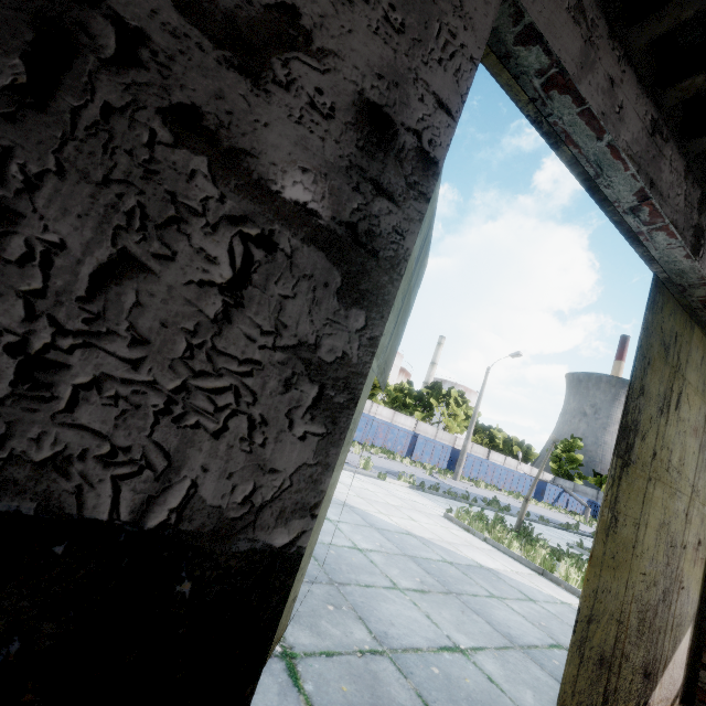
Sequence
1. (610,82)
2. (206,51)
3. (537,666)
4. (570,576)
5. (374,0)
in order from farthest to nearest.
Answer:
(570,576) → (537,666) → (610,82) → (374,0) → (206,51)

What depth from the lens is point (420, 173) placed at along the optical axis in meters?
1.47

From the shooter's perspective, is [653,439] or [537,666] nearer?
[653,439]

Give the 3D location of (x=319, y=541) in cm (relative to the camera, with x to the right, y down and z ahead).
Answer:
(-48, 268, 502)

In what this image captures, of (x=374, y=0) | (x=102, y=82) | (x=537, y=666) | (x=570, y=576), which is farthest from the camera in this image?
(x=570, y=576)

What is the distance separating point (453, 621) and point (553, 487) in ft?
131

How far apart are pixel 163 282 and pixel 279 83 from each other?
0.77 metres

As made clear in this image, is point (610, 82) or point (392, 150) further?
point (610, 82)

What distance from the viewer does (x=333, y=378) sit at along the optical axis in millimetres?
1297

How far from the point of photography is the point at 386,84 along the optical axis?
4.51 feet

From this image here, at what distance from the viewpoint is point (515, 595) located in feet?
19.0

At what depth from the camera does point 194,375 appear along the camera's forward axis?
1.06 metres

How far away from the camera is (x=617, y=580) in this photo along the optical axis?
3043mm

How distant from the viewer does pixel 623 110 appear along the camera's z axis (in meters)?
2.29

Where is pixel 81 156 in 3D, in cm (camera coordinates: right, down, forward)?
(-70, -51, 91)

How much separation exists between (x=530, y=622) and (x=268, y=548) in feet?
18.1

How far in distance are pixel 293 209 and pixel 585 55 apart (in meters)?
2.16

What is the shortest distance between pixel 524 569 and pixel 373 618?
576 centimetres

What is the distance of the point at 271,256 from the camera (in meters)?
1.17

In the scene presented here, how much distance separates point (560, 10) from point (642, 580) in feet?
14.8

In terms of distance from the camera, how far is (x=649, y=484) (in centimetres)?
330

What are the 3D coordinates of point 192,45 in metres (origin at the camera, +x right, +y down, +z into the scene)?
(-0.47, -0.90, 1.03)

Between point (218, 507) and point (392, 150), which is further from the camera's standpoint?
point (392, 150)
